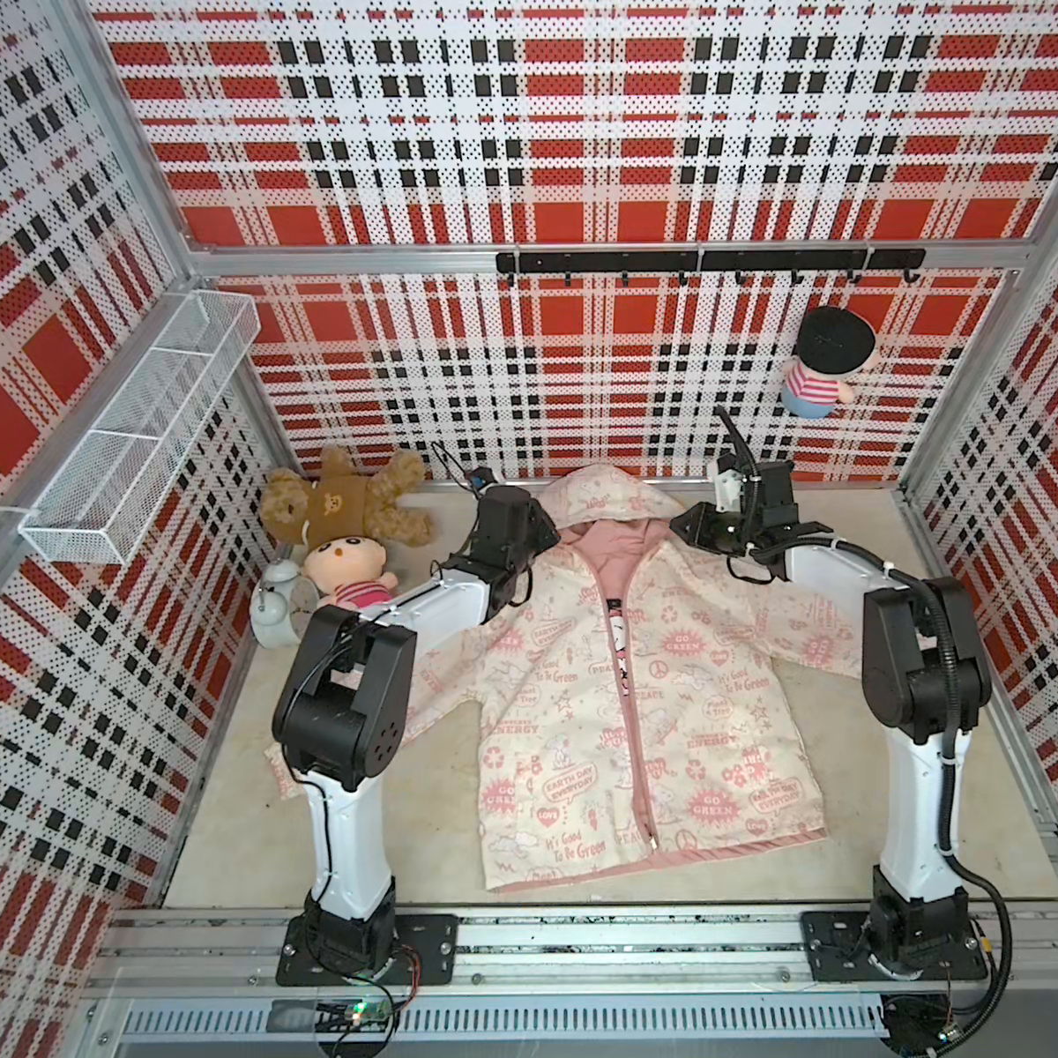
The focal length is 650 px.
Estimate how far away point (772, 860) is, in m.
0.82
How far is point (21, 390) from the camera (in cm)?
66.1
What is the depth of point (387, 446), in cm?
120.8
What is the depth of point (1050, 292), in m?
0.92
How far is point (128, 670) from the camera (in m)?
0.81
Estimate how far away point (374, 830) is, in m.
0.63
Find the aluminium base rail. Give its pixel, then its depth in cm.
(219, 967), 74.0 cm
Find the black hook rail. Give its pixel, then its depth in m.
(624, 264), 0.904 m
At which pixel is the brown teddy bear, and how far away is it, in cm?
(340, 502), 109.1 cm
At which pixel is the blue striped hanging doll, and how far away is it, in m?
(832, 342), 0.940 m
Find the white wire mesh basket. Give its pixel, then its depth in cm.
(98, 507), 69.5 cm
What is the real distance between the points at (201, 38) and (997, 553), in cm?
128.4
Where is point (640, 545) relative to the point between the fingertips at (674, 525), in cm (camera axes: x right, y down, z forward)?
-4.4, 3.1, 10.0
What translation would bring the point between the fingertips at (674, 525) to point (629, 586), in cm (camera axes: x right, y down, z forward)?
-6.9, 9.9, 4.1
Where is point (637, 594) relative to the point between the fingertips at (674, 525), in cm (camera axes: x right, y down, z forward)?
-5.4, 11.2, 4.0
